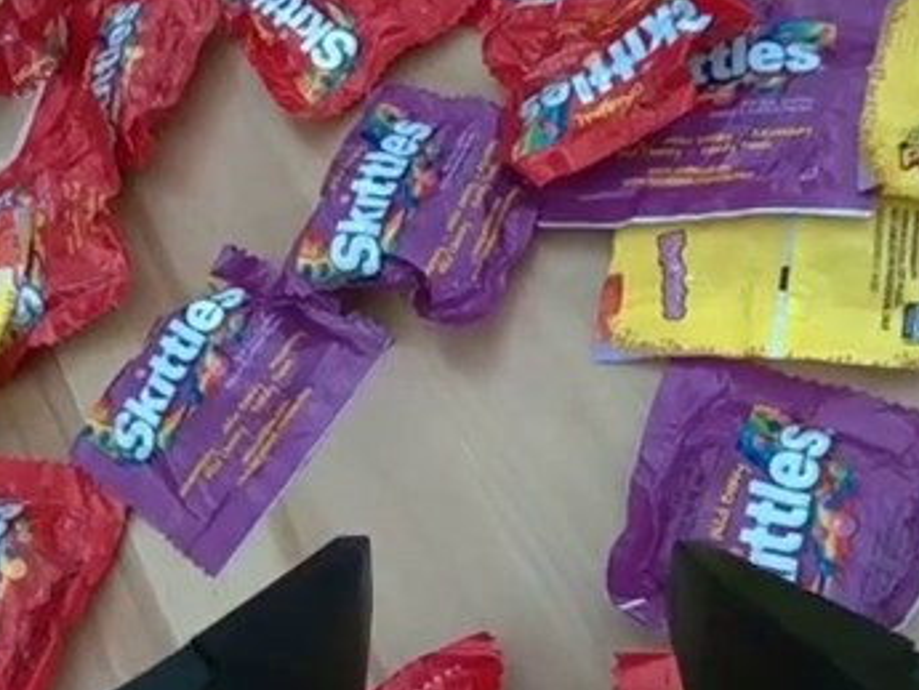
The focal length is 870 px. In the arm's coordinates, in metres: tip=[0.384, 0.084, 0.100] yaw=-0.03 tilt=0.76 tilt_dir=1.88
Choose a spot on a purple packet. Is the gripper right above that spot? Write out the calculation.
Purple packet: pixel (792, 486)
Going straight down, the gripper lands at: (622, 637)
Offset right in the image ≈ 0.041 m
Offset up in the image ≈ 0.032 m
Image right, in the arm's axes = (cos(yaw), sin(yaw)) = (cos(-0.03), sin(-0.03)) = (1.000, -0.030)
Image up, in the arm's axes = (-sin(yaw), cos(yaw)) = (0.030, 1.000)
Move = offset right × image right + offset up × image up = 0.041 × (1.000, -0.030) + 0.032 × (0.030, 1.000) = (0.042, 0.031) m
Goal = tip + move = (0.384, 0.084) + (0.042, 0.031) = (0.426, 0.115) m
Length of the move = √(0.042² + 0.031²) = 0.052 m
Lined up (within 0.02 m)? 0.052 ≥ 0.02, so no
